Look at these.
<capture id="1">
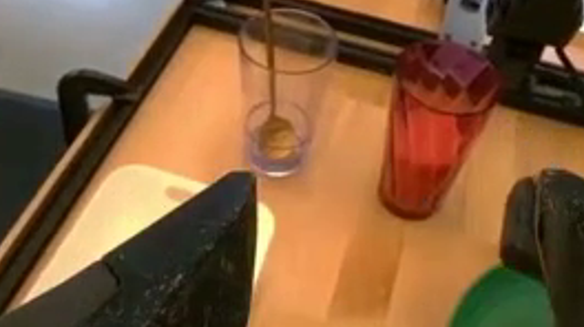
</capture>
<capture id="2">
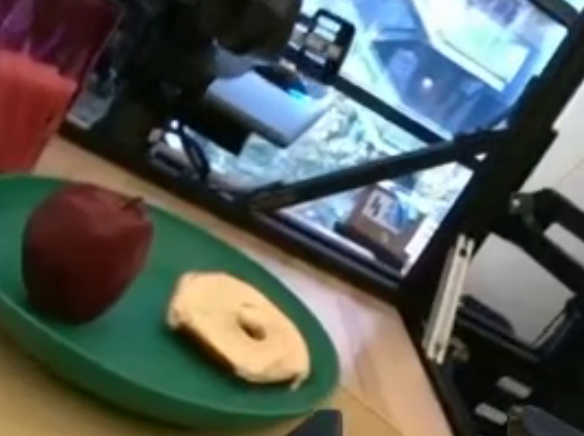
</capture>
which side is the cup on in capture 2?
left
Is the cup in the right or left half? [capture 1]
right
